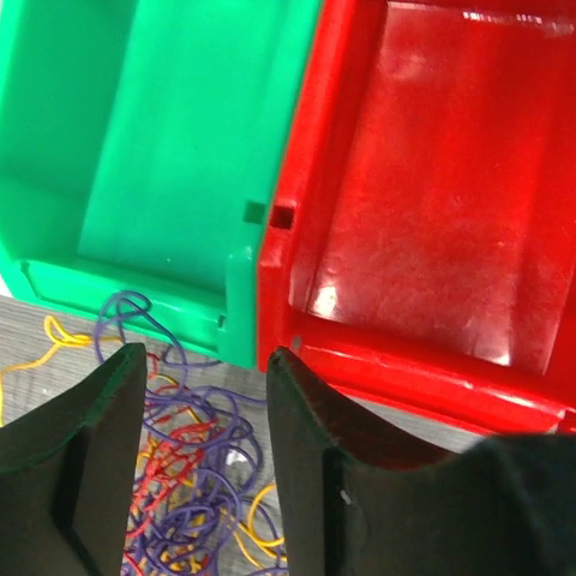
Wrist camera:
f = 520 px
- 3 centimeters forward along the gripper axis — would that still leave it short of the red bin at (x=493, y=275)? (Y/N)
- Y
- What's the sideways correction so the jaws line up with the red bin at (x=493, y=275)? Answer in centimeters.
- right 12 centimeters
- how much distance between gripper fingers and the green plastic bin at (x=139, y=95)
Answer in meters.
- roughly 0.17 meters
